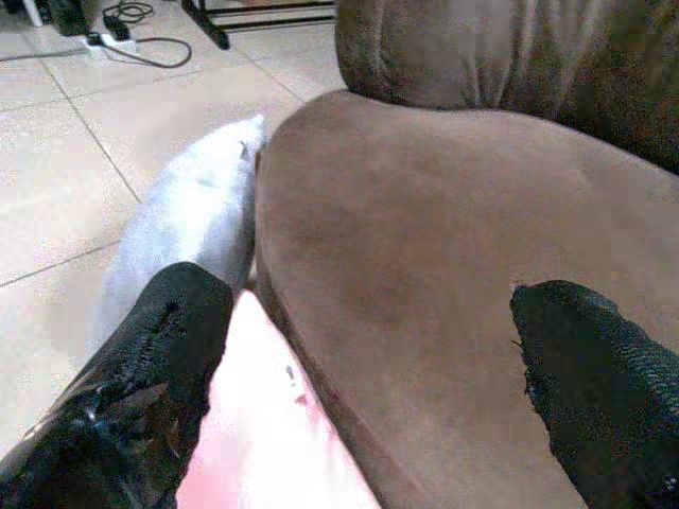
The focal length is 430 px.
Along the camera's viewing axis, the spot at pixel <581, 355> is 0.076 m out.
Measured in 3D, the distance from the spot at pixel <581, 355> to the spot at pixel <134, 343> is 0.076 m.
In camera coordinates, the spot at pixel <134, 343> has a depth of 0.068 m.
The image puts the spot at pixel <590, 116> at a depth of 0.575 m.
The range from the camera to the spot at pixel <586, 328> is 0.077 m.
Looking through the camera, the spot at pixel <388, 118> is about 0.504 m away.
